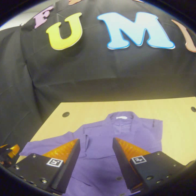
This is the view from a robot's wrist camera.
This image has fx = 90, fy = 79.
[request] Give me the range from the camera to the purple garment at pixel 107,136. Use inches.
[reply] 12.5
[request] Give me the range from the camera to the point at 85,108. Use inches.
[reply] 22.5
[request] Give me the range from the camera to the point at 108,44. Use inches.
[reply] 15.1
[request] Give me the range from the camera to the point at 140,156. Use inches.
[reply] 2.7
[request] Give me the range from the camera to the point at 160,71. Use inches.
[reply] 15.1
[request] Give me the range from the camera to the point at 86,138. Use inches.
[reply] 12.4
